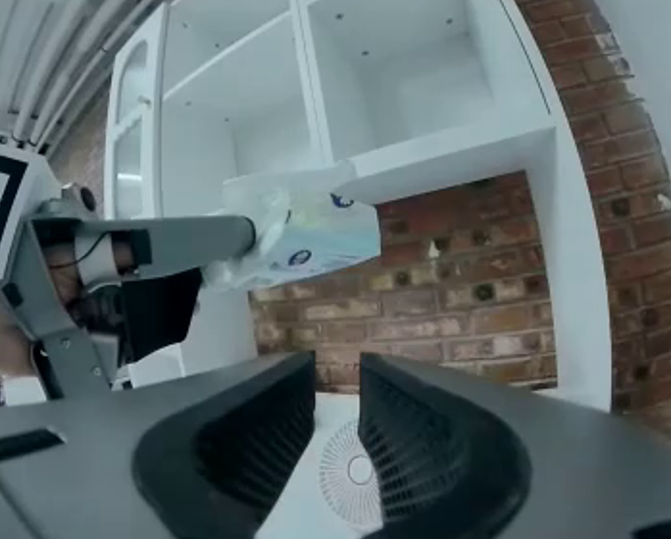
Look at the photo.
> At what distance from the camera does the point at x=172, y=195 appear? Roughly is fine. Tell me briefly.
Approximately 579 millimetres.
> closer to camera: the point at x=145, y=87 or the point at x=266, y=233? Tell me briefly.
That's the point at x=266, y=233.
> whether the point at x=260, y=226 is farther from the viewer than the point at x=318, y=349
Reply YES or NO.
NO
